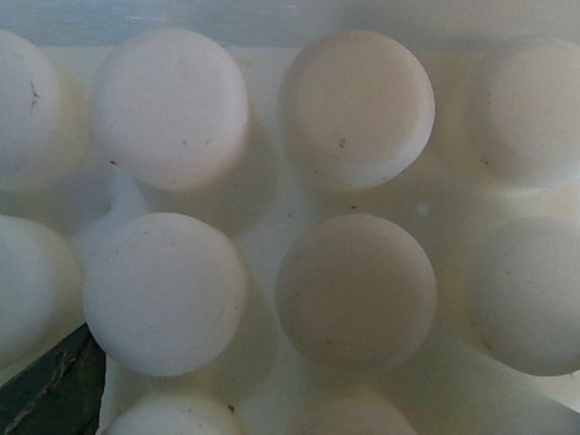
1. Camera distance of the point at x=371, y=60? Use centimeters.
Maybe 9.2 centimeters.
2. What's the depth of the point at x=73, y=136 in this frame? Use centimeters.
I'd say 10.4 centimeters.
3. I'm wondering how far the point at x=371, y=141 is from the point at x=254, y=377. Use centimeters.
Approximately 4.8 centimeters.
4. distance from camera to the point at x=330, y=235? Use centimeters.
Roughly 9.1 centimeters from the viewpoint.
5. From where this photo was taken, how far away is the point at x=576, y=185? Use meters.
0.111 meters, roughly.
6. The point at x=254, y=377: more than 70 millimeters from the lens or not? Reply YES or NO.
YES.
